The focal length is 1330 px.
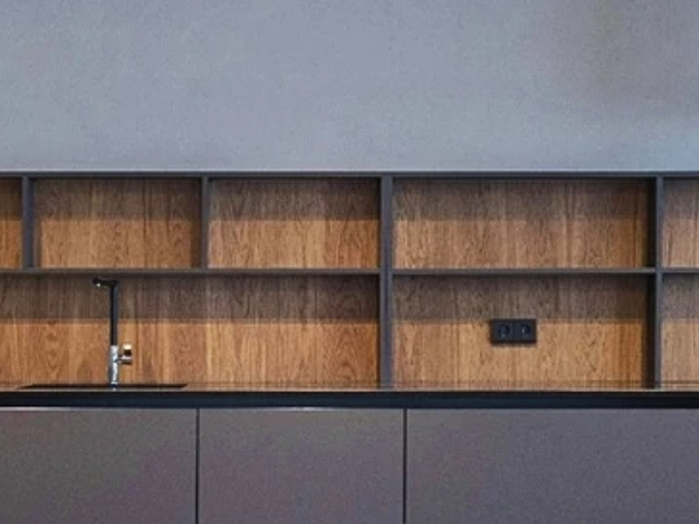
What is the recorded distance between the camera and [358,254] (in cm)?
423

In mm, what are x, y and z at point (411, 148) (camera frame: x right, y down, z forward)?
(192, -351, 4224)

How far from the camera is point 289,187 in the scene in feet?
13.9

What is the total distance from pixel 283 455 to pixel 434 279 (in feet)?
3.04

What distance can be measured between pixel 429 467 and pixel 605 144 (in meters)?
1.27

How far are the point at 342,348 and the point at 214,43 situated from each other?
1037 millimetres

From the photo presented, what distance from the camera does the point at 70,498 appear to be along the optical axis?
3.51m

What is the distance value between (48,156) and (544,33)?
1597 mm

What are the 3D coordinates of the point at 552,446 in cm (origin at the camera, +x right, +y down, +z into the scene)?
(54, 50, 360)

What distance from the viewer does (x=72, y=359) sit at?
4149 millimetres

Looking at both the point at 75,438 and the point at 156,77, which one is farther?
the point at 156,77

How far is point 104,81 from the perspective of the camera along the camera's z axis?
4183 millimetres

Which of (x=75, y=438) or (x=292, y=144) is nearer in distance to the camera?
(x=75, y=438)

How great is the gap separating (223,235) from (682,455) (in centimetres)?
155

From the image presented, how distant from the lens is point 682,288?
4251 mm

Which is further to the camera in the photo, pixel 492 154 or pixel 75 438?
pixel 492 154

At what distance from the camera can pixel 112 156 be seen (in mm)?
4171

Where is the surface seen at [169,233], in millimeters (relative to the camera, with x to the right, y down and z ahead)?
(-569, -89, 4197)

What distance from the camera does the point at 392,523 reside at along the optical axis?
11.7 feet

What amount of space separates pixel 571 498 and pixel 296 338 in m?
1.05

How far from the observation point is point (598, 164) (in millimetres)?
4234
